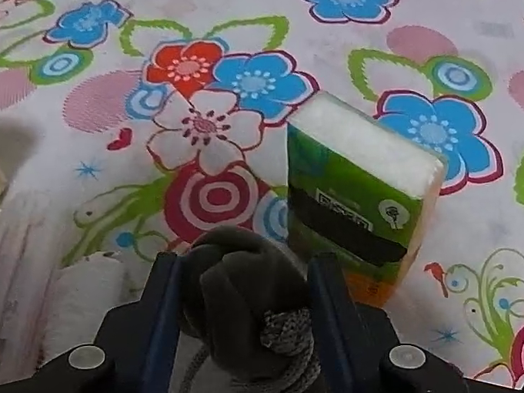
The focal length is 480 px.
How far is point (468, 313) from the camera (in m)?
0.170
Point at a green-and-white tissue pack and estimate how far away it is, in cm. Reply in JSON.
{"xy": [355, 190], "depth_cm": 14.4}
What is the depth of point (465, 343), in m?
0.161
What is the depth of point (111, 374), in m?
0.075
